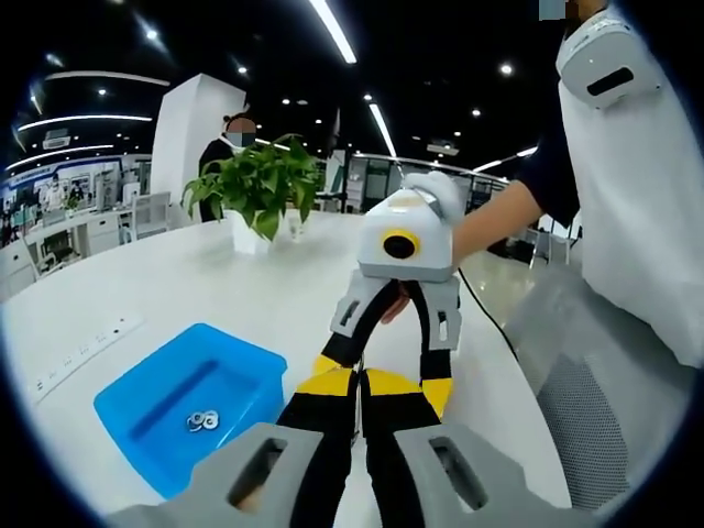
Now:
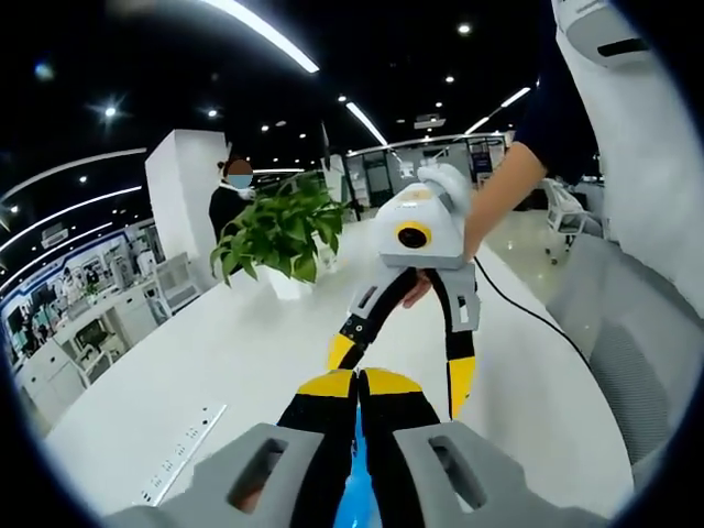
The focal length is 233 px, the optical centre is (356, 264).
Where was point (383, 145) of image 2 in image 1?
[391, 156]
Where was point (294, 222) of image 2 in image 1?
[271, 173]
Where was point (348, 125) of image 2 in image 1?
[364, 126]
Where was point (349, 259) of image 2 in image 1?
[316, 236]
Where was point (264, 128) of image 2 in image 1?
[285, 101]
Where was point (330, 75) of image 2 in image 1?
[364, 71]
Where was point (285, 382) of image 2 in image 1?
[203, 317]
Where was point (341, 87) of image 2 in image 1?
[371, 86]
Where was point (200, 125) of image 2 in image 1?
[227, 78]
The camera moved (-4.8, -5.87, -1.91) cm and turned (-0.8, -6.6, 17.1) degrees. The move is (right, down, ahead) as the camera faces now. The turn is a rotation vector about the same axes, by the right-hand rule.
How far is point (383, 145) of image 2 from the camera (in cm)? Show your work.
In image 1: (391, 156)
Lens distortion: too large to triangulate
Estimated depth ~ 519.7 cm
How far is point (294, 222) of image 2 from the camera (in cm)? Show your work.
In image 1: (271, 173)
Lens distortion: too large to triangulate
Estimated depth ~ 51.4 cm
